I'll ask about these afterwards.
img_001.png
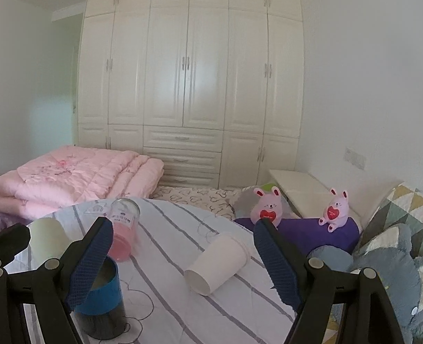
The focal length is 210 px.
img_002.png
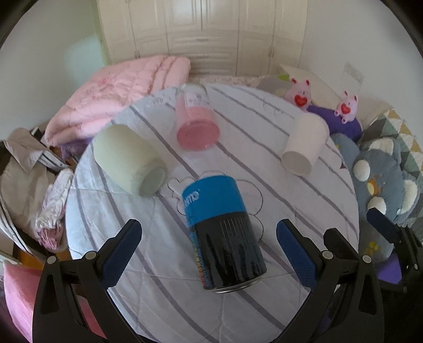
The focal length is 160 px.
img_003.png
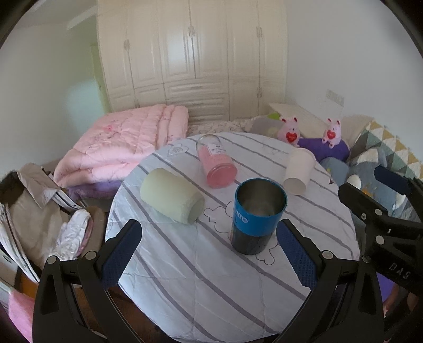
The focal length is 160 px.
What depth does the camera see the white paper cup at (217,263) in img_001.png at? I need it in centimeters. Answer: Roughly 29.1 cm.
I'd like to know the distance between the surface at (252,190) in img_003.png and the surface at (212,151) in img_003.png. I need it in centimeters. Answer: Roughly 15.7 cm.
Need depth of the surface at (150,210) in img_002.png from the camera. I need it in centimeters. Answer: Roughly 20.4 cm.
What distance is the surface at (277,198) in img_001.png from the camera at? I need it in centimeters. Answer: Roughly 70.7 cm.
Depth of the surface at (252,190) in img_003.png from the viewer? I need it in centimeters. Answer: Roughly 21.4 cm.
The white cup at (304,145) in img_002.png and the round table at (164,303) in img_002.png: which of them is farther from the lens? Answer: The white cup.
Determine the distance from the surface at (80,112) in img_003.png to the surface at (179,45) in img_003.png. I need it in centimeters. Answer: Roughly 212.5 cm.
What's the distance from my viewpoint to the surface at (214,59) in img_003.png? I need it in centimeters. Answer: Roughly 154.4 cm.
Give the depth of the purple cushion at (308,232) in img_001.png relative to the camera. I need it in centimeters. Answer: Roughly 72.8 cm.
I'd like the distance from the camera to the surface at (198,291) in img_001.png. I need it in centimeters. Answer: Roughly 28.7 cm.
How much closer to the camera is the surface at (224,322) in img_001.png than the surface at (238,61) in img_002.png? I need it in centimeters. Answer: 129.3 cm.
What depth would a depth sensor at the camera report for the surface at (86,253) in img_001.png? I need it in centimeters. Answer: Roughly 7.5 cm.
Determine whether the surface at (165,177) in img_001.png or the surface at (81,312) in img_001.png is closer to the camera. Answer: The surface at (81,312) in img_001.png.
